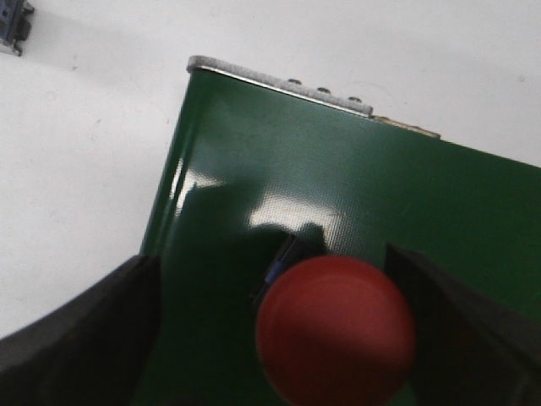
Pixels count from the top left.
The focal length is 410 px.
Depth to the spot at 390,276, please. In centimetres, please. Somewhere near 12.3 centimetres.
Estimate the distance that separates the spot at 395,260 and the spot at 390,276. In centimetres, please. Somewhere around 0.5 centimetres.
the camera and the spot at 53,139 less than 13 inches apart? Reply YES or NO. YES
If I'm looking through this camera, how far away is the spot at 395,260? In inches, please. It's about 4.8 inches away.
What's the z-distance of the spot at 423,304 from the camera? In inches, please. Depth: 4.0 inches.
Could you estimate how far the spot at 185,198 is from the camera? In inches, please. I'd estimate 6.8 inches.
